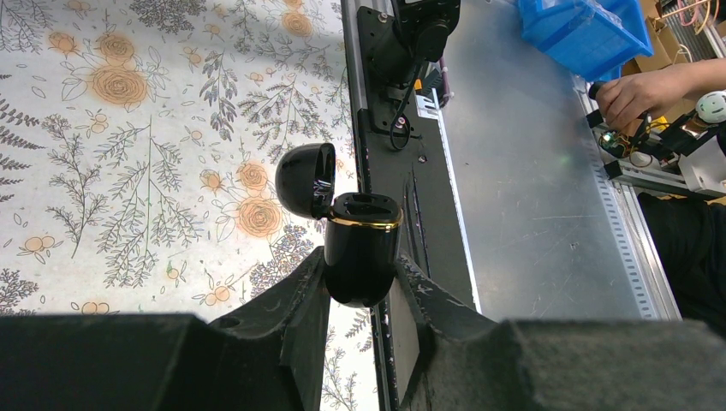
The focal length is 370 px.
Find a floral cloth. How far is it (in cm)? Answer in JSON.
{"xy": [164, 93], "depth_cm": 34.7}
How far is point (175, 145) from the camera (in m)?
0.34
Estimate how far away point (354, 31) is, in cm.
49.6
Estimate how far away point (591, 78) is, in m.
0.77
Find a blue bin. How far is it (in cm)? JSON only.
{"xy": [570, 29], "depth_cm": 65.6}
